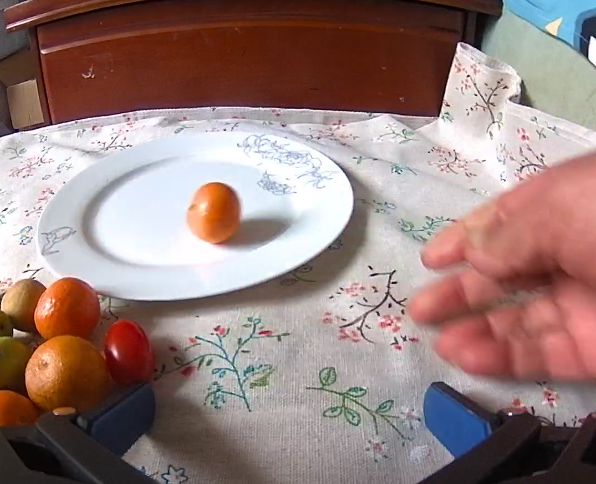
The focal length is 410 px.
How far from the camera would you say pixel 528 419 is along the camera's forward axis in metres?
0.08

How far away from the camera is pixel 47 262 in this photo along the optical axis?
0.639 feet

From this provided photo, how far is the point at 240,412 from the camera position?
0.14 metres

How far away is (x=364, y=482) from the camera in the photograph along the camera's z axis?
4.64 inches

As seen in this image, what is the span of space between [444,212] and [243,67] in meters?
0.23

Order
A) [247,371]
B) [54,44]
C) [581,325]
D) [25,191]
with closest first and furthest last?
[581,325] → [247,371] → [25,191] → [54,44]

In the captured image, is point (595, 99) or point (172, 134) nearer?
point (595, 99)

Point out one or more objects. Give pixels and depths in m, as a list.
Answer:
- red cherry tomato (128, 350): 0.148 m
- white plate (117, 177): 0.290 m
- dark wooden cabinet (250, 39): 0.352 m

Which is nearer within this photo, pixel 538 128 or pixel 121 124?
pixel 538 128

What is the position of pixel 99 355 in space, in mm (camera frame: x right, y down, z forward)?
(-75, 41, 139)

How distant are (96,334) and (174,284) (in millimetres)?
44

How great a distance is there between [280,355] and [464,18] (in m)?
0.36

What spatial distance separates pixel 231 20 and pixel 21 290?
11.66 inches

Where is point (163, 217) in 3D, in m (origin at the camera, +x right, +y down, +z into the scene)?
(-0.084, -0.017, 0.251)

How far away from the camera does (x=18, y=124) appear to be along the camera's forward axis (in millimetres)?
501

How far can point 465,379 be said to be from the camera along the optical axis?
15.2cm

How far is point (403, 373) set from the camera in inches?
6.14

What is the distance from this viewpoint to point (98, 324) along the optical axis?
0.548 feet
